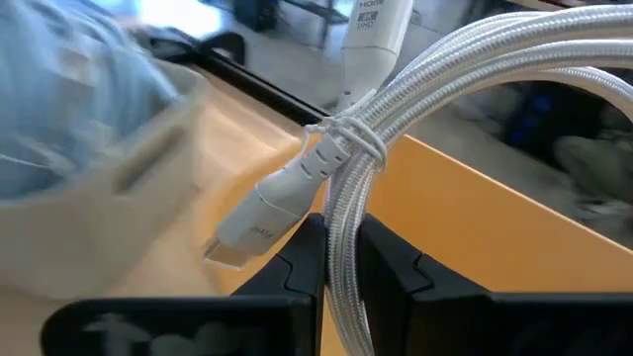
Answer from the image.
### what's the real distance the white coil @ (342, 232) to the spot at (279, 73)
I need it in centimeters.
252.9 centimeters

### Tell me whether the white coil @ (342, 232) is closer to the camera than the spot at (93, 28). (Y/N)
Y

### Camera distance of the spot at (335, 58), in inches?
115.3 inches

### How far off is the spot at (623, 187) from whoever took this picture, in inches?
58.6 inches

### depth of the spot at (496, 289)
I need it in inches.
7.8 inches

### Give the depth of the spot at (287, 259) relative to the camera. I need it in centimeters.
7.3 centimeters

